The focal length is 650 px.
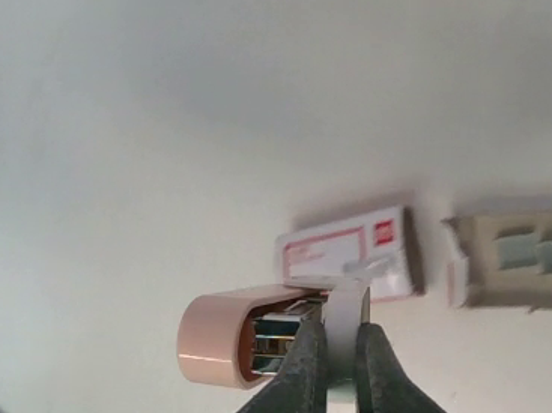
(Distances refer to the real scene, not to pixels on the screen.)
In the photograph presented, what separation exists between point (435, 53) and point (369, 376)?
0.20 m

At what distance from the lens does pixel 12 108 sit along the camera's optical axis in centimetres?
46.5

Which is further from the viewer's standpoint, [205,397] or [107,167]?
[107,167]

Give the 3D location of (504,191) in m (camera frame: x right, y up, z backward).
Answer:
(0.091, 0.006, -0.250)

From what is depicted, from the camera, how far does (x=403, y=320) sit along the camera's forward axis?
0.28 meters

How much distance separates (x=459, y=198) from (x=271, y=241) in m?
0.10

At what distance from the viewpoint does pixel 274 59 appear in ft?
1.07

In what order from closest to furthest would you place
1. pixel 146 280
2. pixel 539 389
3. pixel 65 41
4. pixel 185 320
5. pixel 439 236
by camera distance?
pixel 185 320 → pixel 539 389 → pixel 439 236 → pixel 146 280 → pixel 65 41

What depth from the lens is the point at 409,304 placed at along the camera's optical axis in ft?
0.90

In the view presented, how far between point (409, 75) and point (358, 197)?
0.189 ft

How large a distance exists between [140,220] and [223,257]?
0.219ft

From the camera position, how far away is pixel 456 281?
255 millimetres

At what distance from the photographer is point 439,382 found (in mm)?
265

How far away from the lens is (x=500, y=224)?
250 millimetres

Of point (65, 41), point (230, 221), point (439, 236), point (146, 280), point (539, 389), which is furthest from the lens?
point (65, 41)

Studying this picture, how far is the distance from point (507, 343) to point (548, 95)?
0.10m

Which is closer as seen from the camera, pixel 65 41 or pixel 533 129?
pixel 533 129

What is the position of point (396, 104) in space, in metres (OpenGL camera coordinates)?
(0.053, 0.044, -0.282)

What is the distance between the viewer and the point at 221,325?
0.15m

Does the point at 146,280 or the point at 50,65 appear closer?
the point at 146,280

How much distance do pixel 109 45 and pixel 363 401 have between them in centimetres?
34.9

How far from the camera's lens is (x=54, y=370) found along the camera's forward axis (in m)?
0.43

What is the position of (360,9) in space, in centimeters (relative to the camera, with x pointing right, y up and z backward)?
(3.9, 8.8, -29.5)
